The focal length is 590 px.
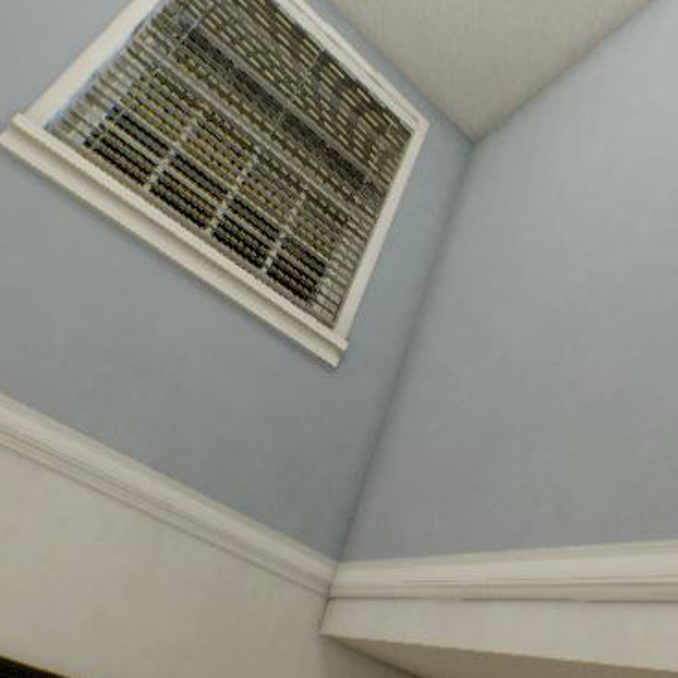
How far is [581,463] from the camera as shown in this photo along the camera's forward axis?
1.42 metres

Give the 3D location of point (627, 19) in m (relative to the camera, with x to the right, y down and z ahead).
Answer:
(1.27, -1.38, 2.66)

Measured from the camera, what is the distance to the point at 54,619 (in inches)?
60.6

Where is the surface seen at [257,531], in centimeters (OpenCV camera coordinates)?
(-27, 65, 193)

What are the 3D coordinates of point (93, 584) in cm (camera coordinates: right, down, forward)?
(-68, 69, 162)

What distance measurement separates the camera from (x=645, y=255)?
1678mm

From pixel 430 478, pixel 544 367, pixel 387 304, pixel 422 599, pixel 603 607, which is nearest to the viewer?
pixel 603 607

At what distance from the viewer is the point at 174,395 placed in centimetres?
194

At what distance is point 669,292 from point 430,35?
6.74ft

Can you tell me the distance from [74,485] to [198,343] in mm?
605

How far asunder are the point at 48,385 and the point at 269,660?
1.08 metres

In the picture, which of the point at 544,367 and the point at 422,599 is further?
the point at 544,367

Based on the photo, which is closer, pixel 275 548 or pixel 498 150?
pixel 275 548

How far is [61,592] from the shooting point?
1.57m

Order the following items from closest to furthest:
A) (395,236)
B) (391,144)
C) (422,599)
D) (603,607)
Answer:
1. (603,607)
2. (422,599)
3. (395,236)
4. (391,144)

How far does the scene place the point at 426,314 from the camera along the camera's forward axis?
264cm

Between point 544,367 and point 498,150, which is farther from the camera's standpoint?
point 498,150

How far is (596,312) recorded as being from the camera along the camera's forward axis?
1710 mm

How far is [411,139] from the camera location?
308 centimetres

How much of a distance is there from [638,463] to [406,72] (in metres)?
2.55

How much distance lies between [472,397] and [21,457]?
1373 millimetres

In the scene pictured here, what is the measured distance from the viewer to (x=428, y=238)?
291 cm

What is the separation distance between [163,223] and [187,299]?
0.86ft
